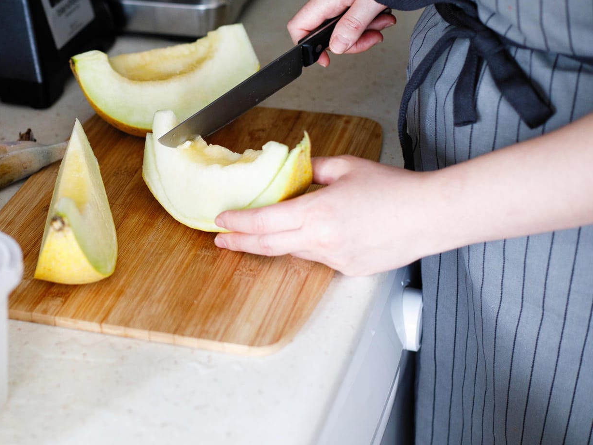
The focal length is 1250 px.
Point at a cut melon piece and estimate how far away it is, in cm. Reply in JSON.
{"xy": [164, 77], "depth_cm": 133.4}
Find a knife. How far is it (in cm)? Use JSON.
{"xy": [253, 89], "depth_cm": 120.2}
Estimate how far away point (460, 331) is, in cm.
116.3
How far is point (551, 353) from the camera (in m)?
1.083
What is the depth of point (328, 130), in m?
1.284
